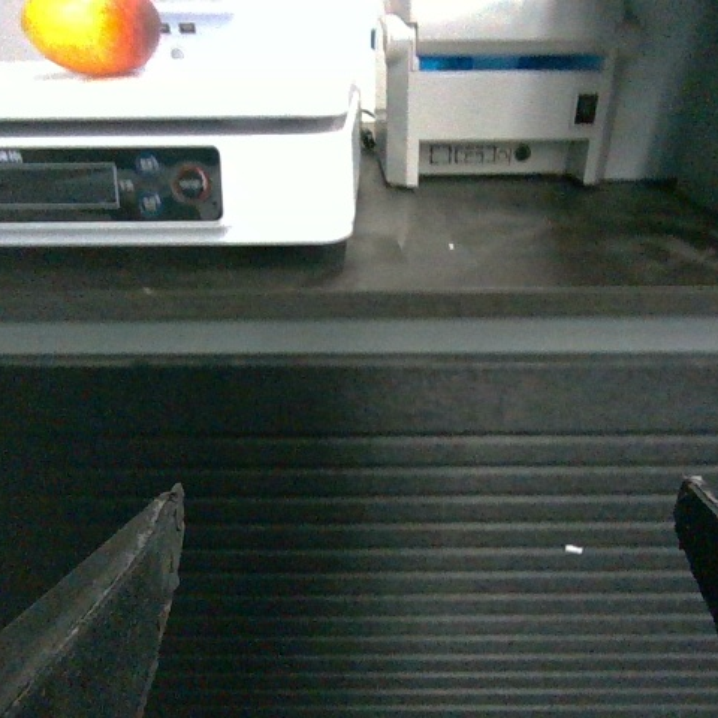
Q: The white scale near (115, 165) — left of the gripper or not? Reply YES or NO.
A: YES.
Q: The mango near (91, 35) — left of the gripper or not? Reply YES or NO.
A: YES.
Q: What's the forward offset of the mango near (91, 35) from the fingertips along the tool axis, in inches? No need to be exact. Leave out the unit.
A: 13
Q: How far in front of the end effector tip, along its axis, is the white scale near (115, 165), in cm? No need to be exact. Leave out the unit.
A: 22
